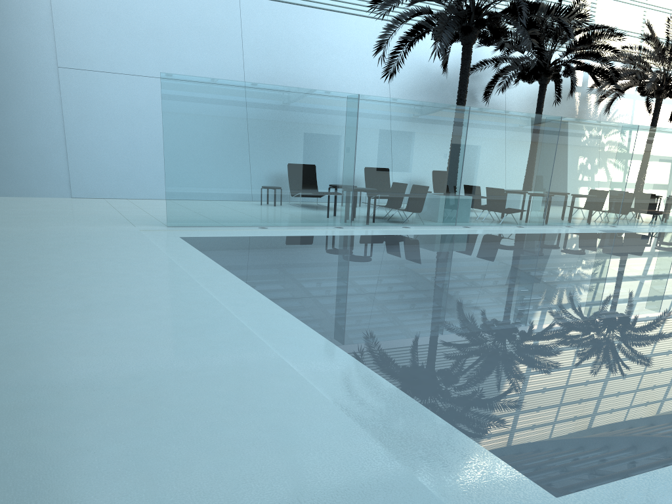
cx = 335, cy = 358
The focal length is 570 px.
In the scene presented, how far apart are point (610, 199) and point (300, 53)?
1015cm

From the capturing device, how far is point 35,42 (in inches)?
571

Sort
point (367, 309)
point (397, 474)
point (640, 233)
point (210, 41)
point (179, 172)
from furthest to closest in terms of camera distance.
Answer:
point (210, 41)
point (640, 233)
point (179, 172)
point (367, 309)
point (397, 474)

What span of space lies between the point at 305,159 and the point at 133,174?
664cm

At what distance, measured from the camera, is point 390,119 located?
477 inches

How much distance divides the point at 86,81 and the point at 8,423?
1503cm

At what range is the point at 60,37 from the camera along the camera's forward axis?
1473cm

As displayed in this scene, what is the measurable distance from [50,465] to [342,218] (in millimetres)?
10408

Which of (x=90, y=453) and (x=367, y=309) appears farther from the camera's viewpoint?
(x=367, y=309)

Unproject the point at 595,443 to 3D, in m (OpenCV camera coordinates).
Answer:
(1.51, 0.50, 3.32)

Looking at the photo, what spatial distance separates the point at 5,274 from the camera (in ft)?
20.9

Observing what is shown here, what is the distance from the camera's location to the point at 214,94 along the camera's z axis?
1045 cm

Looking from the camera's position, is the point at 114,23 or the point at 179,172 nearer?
the point at 179,172

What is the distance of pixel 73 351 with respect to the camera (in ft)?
13.7

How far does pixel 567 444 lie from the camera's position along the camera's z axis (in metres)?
3.29

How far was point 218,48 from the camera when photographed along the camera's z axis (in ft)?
54.0

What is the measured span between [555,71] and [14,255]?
17256 mm

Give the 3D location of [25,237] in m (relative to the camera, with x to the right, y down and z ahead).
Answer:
(-4.80, -1.88, 8.85)

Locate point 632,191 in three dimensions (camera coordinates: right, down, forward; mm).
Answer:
(8290, -4678, 16009)

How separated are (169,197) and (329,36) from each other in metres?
10.5

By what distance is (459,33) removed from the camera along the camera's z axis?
13.5 metres

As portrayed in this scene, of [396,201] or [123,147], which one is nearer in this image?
[396,201]

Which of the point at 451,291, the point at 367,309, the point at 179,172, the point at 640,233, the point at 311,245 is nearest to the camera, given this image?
the point at 367,309
